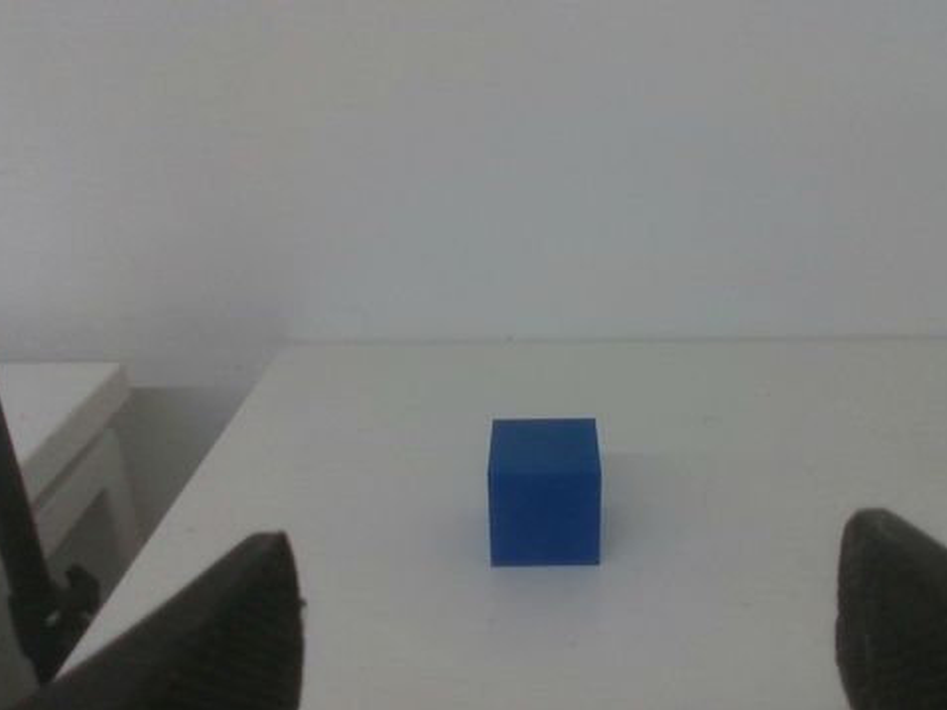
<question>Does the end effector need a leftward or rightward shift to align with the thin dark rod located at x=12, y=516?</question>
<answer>left</answer>
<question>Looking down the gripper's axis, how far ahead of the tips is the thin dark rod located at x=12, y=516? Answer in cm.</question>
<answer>29.9</answer>
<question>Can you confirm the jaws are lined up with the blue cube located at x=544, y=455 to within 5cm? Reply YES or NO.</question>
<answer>NO</answer>
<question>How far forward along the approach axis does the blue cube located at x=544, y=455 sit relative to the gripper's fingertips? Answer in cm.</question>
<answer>27.0</answer>
